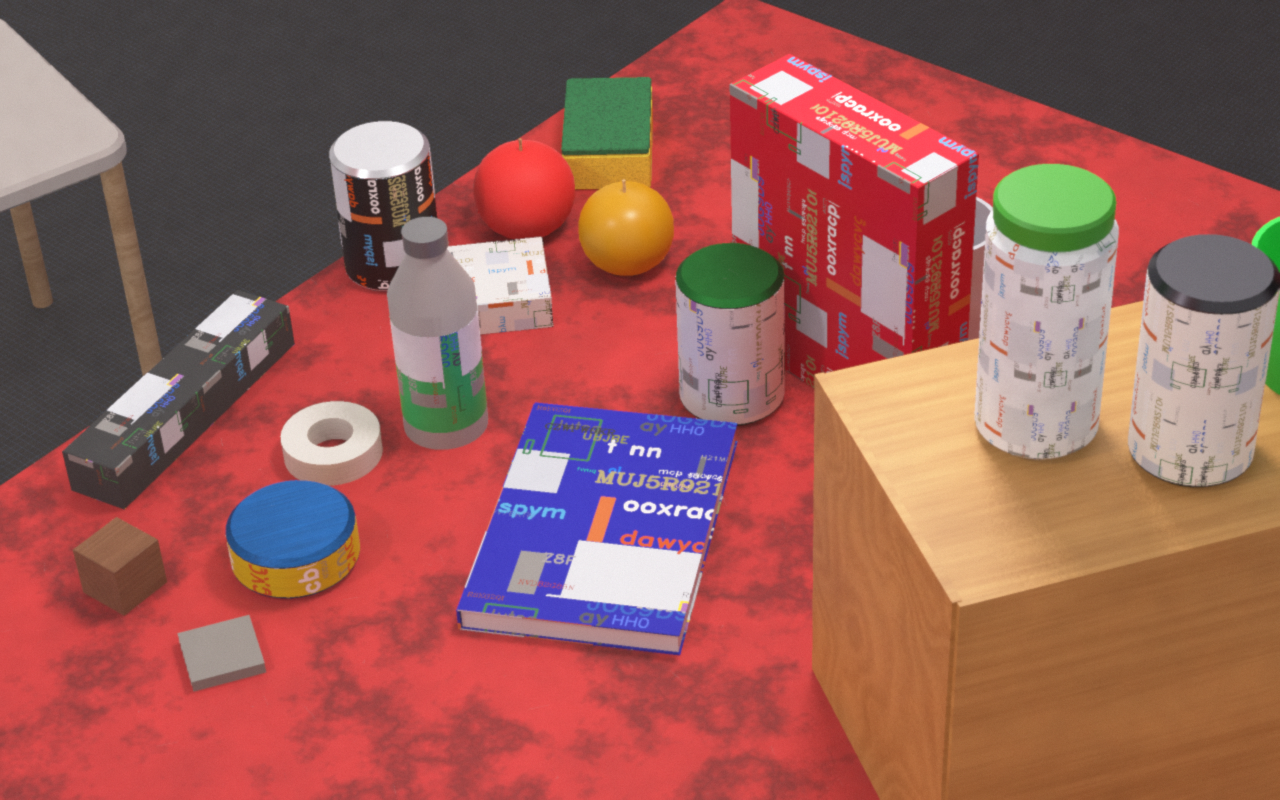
**Looking from the camera, how much further away is the box at pixel (508, 284) than the cube at pixel (120, 566)?
[a] 0.8 ft
[b] 1.5 ft**
a

**which one is more distant the book at pixel (601, 529) or the can at pixel (1202, 359)
[a] the can
[b] the book**
b

**Is the surface at (473, 605) located more distant from the camera compared to the surface at (1010, 171)?
[a] No
[b] Yes**
a

